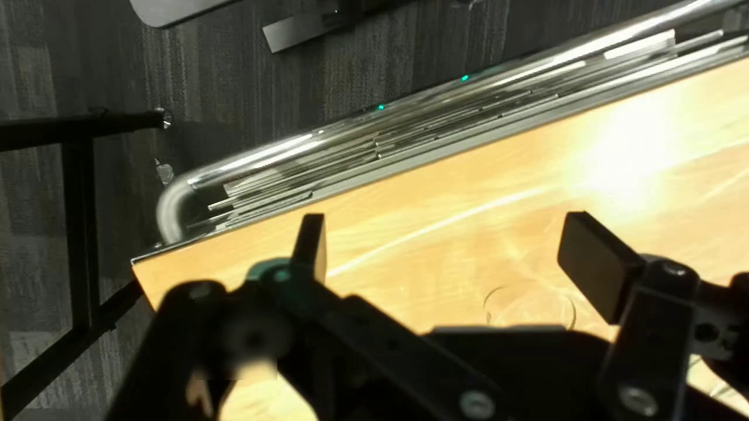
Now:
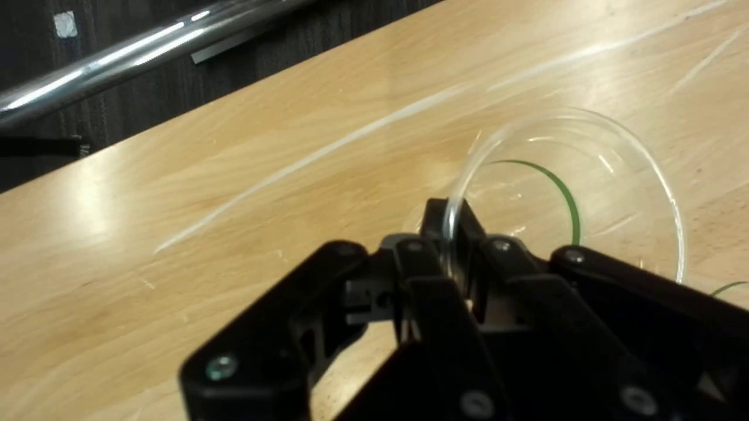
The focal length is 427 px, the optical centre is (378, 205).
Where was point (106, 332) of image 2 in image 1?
hidden
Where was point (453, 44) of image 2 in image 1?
[548, 156]
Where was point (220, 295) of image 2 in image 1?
hidden
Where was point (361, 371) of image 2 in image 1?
hidden
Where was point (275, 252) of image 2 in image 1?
[401, 287]
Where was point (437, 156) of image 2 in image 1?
[524, 231]
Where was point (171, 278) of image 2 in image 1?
hidden
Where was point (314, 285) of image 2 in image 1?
on the gripper
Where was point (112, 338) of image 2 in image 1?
hidden
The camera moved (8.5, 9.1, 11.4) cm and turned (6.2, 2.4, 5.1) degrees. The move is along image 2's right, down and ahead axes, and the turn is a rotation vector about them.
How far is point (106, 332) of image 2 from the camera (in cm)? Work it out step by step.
In image 1: hidden, so can't triangulate
Estimated depth ≈ 29.3 cm
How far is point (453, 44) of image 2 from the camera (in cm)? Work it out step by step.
In image 1: (548, 156)
Lens distortion: small
With the camera's turn undone = (548, 156) rotated by (-6.2, -2.4, -5.1) degrees = (523, 189)
Disparity in y = 189 − 44 = 145 px
Pixels from centre = 189 − 205 = -16 px
Depth = (focal length × move down − pixels from centre × move ahead) ÷ disparity = (427 × 9.1 − (-16) × 11.4) ÷ 145 = (3885.7 − (-182.4)) ÷ 145 = 4068.1 ÷ 145 = 28.1 cm
